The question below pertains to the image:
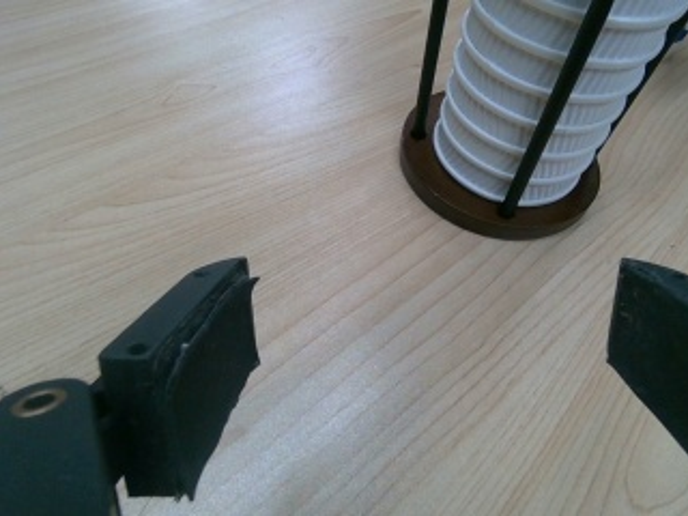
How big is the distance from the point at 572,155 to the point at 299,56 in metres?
0.181

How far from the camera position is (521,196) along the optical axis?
21.1cm

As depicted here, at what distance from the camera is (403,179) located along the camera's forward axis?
9.36 inches

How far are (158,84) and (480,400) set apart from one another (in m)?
0.237

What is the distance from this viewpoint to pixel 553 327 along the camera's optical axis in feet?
0.629

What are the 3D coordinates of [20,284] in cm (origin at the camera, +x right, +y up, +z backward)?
(-12.6, -1.1, -19.2)

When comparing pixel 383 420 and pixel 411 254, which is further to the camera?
pixel 411 254

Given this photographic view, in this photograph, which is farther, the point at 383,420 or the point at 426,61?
the point at 426,61

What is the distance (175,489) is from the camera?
0.070 m

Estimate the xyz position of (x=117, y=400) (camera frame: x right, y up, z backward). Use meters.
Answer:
(-0.031, -0.020, -0.067)

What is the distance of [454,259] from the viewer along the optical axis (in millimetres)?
210

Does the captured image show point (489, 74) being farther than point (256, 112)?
No

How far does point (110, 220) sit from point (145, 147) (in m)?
0.048

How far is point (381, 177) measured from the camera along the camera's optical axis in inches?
9.35

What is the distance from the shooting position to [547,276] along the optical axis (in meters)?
0.207

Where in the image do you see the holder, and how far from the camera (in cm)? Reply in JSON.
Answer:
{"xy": [474, 213], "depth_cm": 21.3}

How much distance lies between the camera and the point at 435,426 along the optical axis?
16.6 centimetres

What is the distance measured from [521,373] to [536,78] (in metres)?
0.113
